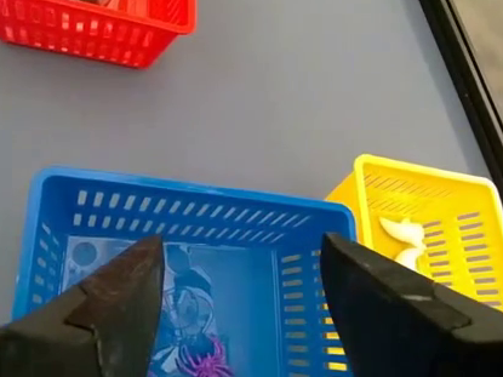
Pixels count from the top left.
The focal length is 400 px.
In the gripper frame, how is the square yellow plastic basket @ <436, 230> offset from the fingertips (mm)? Measured from the fingertips in the gripper's own frame, the square yellow plastic basket @ <436, 230> lies 154 mm right, 68 mm down and 154 mm forward.
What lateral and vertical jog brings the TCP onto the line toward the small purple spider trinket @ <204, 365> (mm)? The in-plane displacement between the gripper axis and the small purple spider trinket @ <204, 365> amounts to 10 mm left and 99 mm down.
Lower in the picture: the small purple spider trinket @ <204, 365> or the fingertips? The small purple spider trinket @ <204, 365> is lower in the picture.
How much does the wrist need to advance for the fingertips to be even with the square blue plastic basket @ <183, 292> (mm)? Projected onto the approach axis, the distance from the fingertips to the square blue plastic basket @ <183, 292> comes to 84 mm.
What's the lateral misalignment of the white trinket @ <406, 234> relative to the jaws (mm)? The horizontal offset in the image from the tool tip to the white trinket @ <406, 234> is 130 mm right.
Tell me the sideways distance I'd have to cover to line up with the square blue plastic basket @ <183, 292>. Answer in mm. The horizontal offset in the image from the tool tip to the square blue plastic basket @ <183, 292> is 22 mm left.
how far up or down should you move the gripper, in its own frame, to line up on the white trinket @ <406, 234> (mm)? The TCP, moving up or down in gripper coordinates to center on the white trinket @ <406, 234>, needs to go 68 mm down.
